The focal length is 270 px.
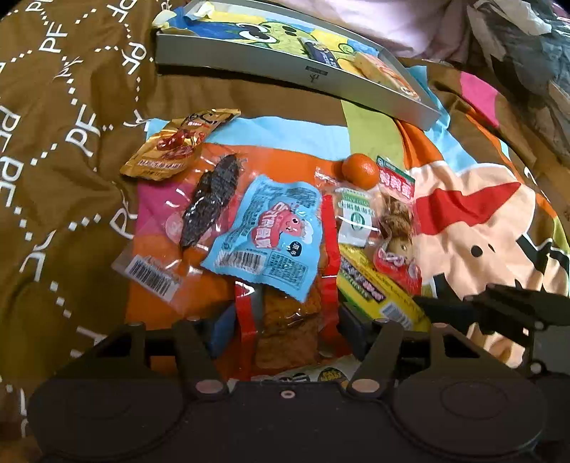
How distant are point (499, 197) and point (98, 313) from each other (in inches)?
16.64

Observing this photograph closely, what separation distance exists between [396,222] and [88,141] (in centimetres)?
25.4

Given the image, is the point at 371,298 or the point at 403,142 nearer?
the point at 371,298

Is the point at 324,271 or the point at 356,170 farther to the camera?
the point at 356,170

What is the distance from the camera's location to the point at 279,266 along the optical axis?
0.486ft

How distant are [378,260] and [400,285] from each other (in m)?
0.026

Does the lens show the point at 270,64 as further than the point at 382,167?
No

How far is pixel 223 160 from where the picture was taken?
186mm

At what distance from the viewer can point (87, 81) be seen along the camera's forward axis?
0.400ft

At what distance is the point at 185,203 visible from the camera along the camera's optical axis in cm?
16.9

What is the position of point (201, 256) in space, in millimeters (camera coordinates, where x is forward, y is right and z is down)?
(161, -54, 7)

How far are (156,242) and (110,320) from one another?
0.060 m

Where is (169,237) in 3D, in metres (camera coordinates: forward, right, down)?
(0.159, -0.075, -0.005)

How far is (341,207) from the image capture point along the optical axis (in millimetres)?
207

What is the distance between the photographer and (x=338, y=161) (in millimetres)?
242

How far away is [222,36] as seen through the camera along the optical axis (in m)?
0.259

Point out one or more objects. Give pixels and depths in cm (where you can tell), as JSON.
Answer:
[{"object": "blue packet", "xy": [265, 235], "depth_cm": 16.0}, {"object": "red-edged tofu packet", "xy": [285, 331], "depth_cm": 13.7}, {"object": "brown quilt", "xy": [53, 142]}]

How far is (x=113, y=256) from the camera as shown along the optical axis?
13.5 cm
